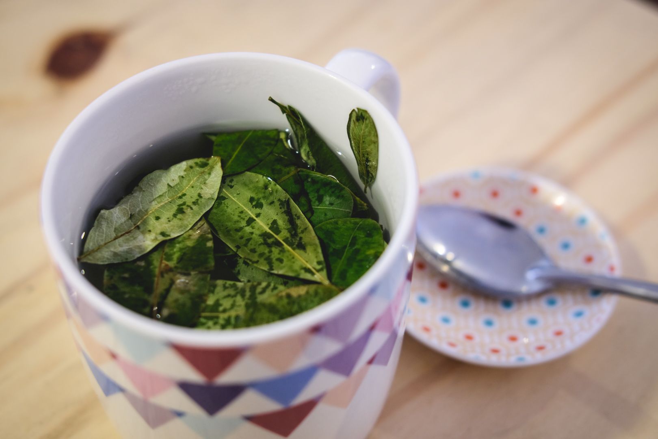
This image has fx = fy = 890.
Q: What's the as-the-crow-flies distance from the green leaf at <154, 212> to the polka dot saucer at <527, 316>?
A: 13.0cm
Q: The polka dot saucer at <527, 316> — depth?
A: 28.9cm
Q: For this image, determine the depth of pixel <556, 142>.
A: 33.6cm
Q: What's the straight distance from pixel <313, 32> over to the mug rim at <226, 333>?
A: 21.4cm
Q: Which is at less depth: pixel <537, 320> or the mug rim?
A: the mug rim
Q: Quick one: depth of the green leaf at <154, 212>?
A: 22.9cm
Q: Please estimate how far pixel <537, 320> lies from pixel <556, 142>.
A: 8.1cm
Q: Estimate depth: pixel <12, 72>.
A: 34.5cm
